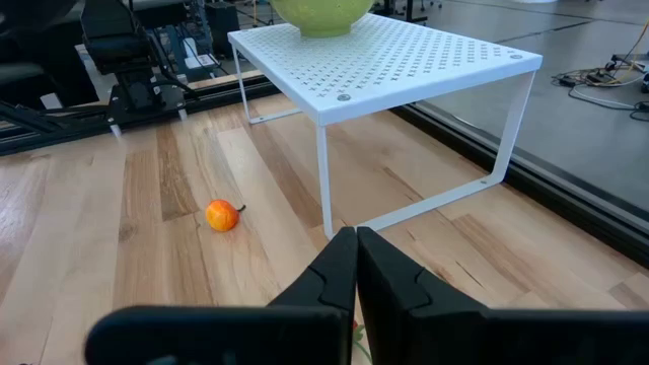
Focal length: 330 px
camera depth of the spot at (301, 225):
33.5 centimeters
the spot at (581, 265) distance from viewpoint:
27.4 centimeters
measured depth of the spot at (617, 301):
24.6 centimeters
